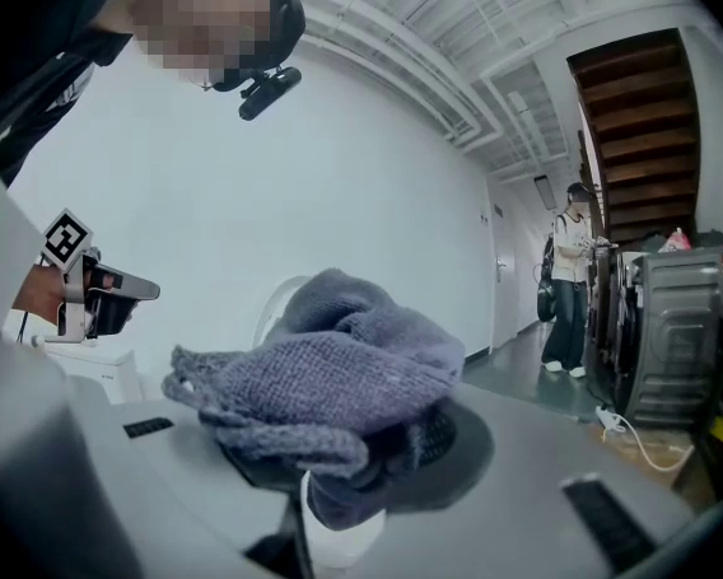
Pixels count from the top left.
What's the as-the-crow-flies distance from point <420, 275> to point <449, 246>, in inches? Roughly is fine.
around 17 inches
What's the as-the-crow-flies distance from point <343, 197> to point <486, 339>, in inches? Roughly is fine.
around 77 inches
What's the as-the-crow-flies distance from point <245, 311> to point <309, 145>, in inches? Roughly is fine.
around 34 inches
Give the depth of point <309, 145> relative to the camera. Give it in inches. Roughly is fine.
around 32 inches
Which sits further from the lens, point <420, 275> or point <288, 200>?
point <420, 275>
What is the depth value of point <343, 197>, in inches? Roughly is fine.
around 37 inches
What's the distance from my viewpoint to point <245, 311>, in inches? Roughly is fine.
around 28 inches
